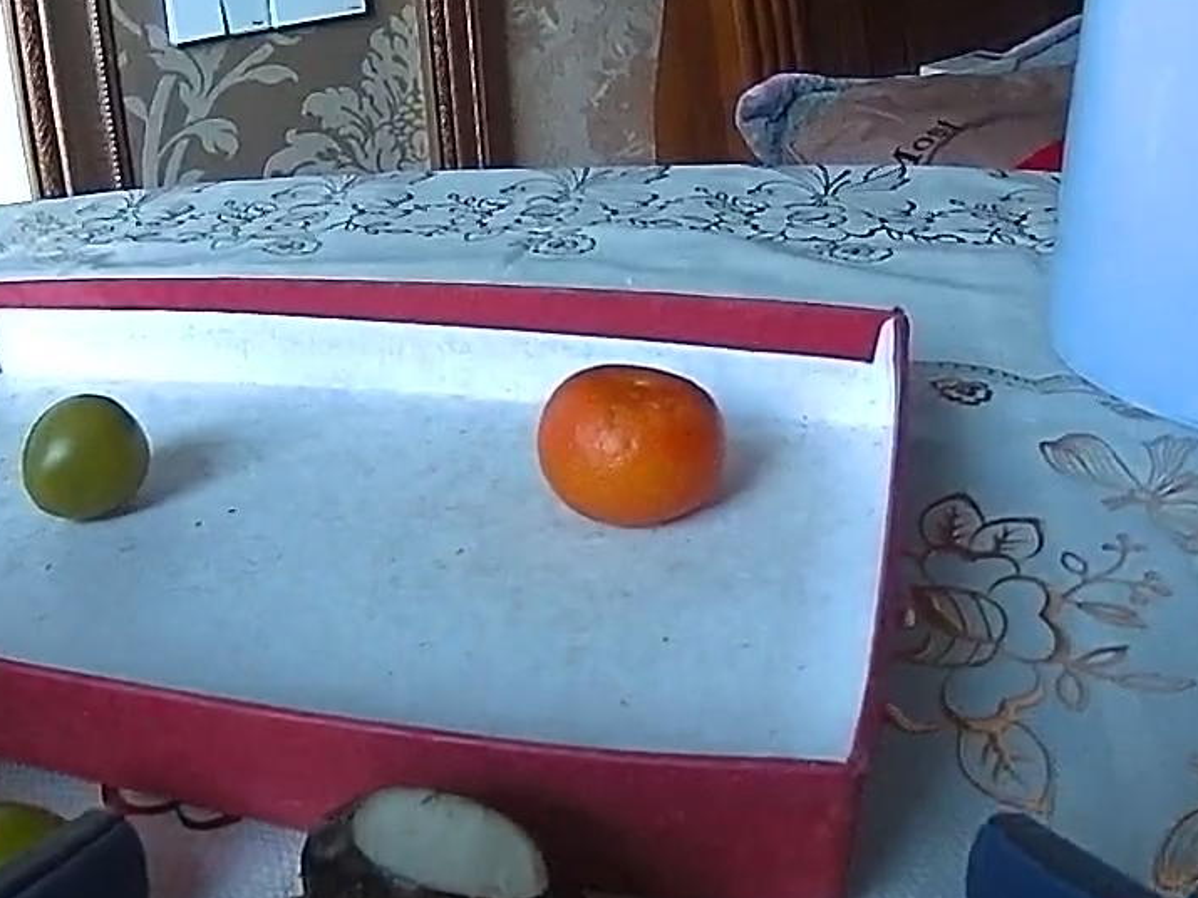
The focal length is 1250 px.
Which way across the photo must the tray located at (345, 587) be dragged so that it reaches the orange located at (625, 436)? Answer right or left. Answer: right
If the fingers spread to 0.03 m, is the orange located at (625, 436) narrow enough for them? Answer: Nope
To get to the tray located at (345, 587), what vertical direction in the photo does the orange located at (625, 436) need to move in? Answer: down
